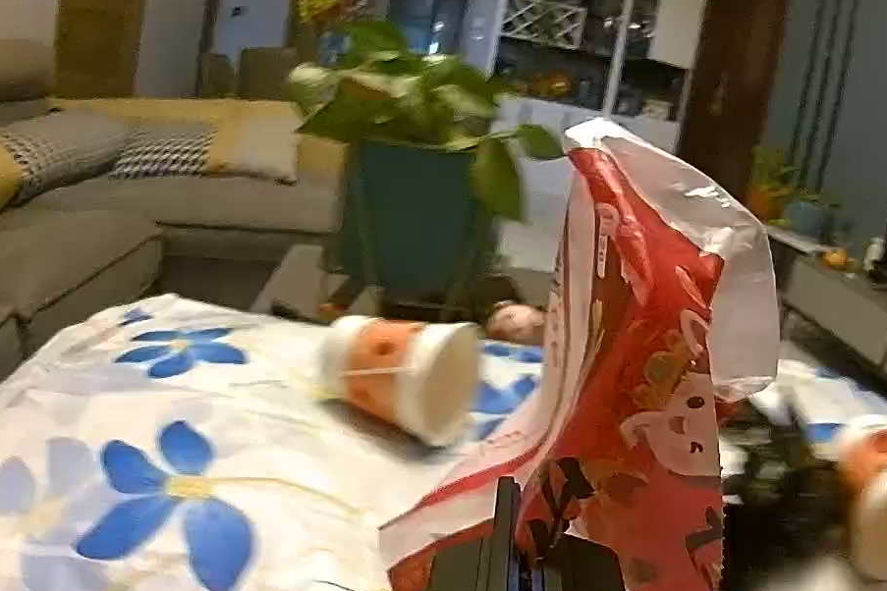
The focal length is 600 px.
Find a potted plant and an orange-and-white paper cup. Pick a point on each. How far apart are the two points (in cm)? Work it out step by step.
Potted plant: at (431, 173), depth ≈ 52.9 cm
Orange-and-white paper cup: at (410, 376), depth ≈ 30.3 cm
Gap in the image plane ≈ 17.9 cm
Depth gap = 52.9 − 30.3 = 22.6 cm
Total distance = √(gap in the image plane² + depth gap²) = √(17.9² + 22.6²) = 28.8 cm
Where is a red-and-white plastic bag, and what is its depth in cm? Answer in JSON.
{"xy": [660, 328], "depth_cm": 9.0}
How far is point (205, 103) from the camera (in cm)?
183.4
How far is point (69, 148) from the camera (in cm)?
133.1
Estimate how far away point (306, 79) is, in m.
0.45
